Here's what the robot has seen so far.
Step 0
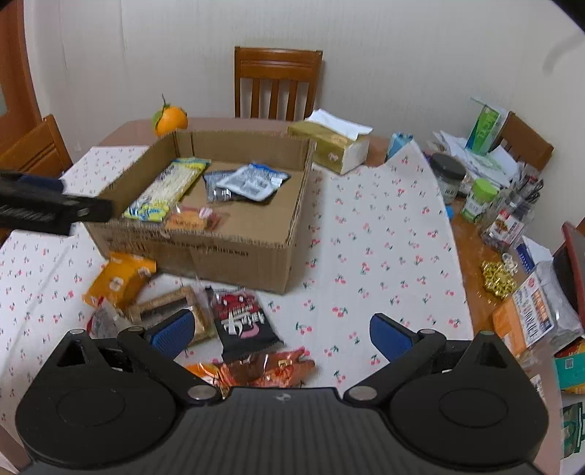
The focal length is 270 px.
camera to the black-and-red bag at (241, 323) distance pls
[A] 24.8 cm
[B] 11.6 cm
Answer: [A]
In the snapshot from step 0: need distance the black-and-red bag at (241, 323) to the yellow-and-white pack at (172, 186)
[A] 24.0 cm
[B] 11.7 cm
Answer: [A]
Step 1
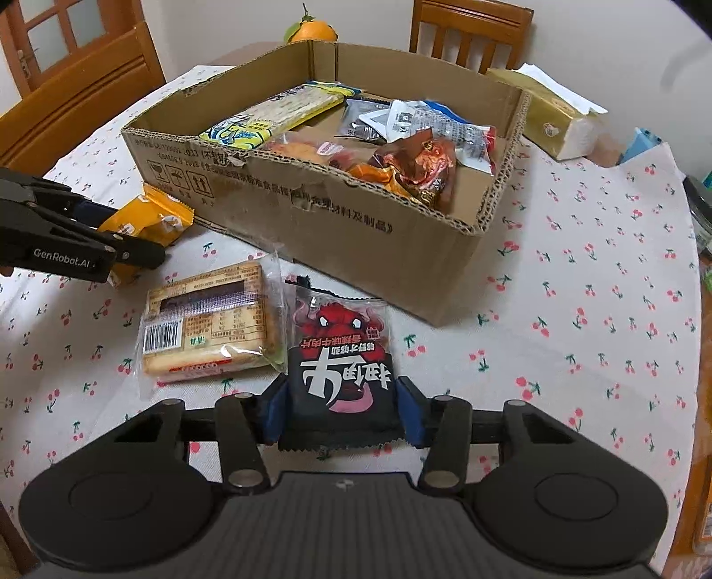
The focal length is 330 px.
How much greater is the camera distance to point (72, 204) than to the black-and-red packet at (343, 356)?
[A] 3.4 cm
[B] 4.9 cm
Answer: [A]
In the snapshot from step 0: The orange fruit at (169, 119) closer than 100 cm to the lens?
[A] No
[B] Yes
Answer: [B]
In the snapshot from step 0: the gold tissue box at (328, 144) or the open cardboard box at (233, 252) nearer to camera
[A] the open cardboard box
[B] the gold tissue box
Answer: [A]
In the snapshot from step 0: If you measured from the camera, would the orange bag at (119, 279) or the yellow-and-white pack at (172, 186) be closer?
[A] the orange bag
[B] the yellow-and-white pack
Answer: [A]
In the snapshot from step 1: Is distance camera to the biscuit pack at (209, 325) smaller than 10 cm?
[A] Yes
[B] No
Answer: [B]
